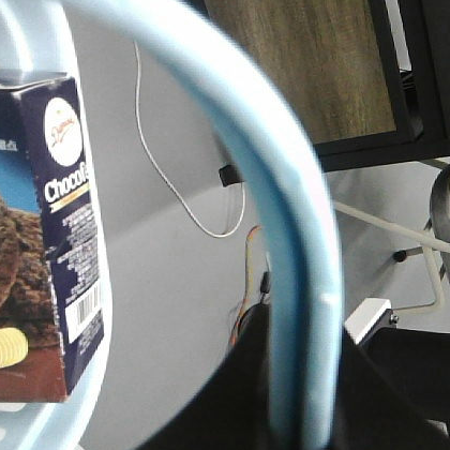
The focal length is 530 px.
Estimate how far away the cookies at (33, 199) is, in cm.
20.4
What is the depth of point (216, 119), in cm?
7.3
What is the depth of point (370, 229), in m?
2.25
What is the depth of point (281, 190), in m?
0.07
